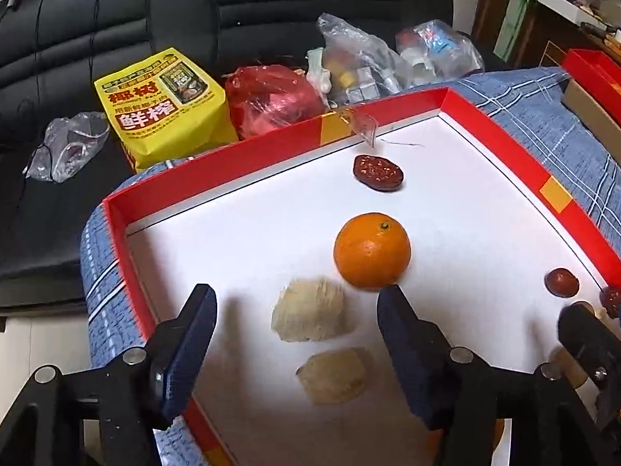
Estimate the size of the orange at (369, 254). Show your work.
Actual size: about 3.4 cm
Edges: (352, 285), (391, 217)
Apparent size = sqrt((391 - 352)^2 + (285 - 217)^2) = 78 px
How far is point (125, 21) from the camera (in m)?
0.731
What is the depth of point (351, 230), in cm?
13.4
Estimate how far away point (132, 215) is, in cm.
14.5
